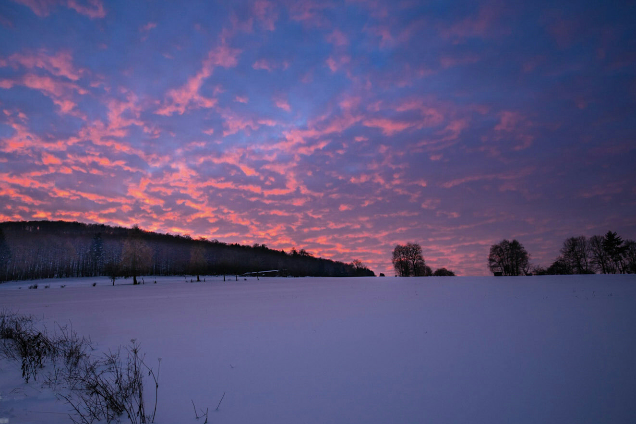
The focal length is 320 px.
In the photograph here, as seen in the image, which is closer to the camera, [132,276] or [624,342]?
[624,342]

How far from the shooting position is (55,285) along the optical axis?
2130 inches

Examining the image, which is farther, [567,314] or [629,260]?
[629,260]

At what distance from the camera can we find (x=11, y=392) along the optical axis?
5.24 m

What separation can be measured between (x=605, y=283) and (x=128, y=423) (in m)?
36.2

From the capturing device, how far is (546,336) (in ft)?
37.8

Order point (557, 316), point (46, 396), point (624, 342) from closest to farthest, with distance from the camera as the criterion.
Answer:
1. point (46, 396)
2. point (624, 342)
3. point (557, 316)

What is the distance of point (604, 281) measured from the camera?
32403 mm

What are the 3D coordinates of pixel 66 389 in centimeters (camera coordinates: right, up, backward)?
(-565, -393, -594)

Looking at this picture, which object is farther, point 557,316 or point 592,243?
point 592,243

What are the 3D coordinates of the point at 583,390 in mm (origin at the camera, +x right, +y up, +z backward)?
(4886, -3505, -7045)

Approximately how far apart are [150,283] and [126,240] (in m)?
12.9

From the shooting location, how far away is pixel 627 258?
63051mm

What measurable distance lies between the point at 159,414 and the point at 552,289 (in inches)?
1167

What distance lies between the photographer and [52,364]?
7.48 m

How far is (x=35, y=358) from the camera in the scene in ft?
23.3

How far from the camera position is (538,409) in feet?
20.0

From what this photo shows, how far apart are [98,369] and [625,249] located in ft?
258

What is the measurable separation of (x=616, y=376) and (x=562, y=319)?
758 centimetres

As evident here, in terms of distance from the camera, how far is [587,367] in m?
8.47

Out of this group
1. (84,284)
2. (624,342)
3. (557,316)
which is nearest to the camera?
(624,342)

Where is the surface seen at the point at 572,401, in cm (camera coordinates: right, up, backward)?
(433, -345, -647)

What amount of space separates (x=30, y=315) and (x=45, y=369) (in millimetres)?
15495
